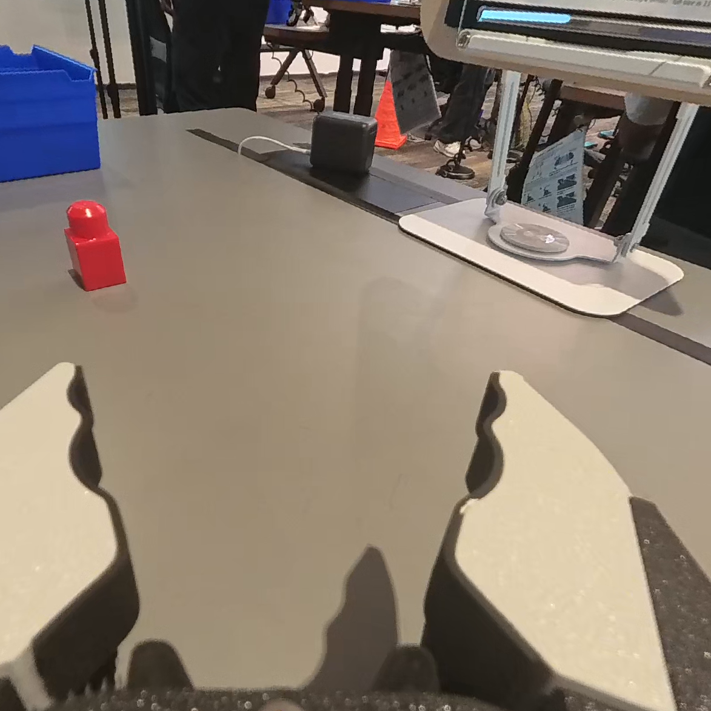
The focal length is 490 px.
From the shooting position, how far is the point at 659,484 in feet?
0.888

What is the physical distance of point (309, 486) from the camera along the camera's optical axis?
232 mm

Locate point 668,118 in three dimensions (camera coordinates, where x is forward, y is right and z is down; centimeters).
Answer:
(91.5, 49.7, -37.8)

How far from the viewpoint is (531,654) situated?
0.061m

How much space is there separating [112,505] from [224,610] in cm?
12.8

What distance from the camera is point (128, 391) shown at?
267mm

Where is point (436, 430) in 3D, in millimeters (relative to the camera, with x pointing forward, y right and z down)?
(279, 43, 44)

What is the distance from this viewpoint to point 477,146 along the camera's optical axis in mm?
4118

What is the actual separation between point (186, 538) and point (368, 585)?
0.080m

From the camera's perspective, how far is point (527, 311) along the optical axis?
1.342ft

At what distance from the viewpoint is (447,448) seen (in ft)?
0.881

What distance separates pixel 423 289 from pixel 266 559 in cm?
27.5

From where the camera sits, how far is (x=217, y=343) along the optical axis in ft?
1.042

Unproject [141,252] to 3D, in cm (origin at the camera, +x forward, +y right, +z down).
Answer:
(41.1, -18.8, -8.8)

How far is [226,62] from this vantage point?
5.683ft
